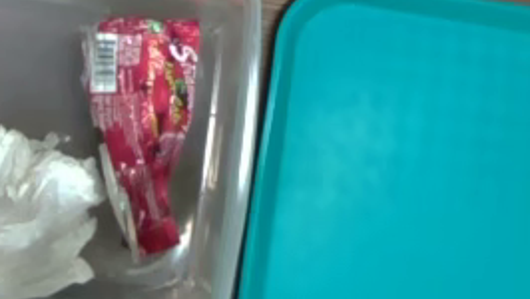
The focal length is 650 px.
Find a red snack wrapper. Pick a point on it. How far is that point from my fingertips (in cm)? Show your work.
Where the fingertips would meet: at (254, 292), depth ≈ 9.5 cm
Red snack wrapper: at (142, 50), depth ≈ 37.2 cm
Forward = object depth − fingertip depth = 37.2 − 9.5 = 27.7 cm
Right of the fingertips ≈ -6.7 cm
Down from the fingertips ≈ -4.1 cm
Total distance = √(forward² + right² + down²) = √(27.7² + (-6.7)² + (-4.1)²) = 28.8 cm
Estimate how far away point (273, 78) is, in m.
0.40
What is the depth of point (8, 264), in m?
0.33
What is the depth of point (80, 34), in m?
0.39
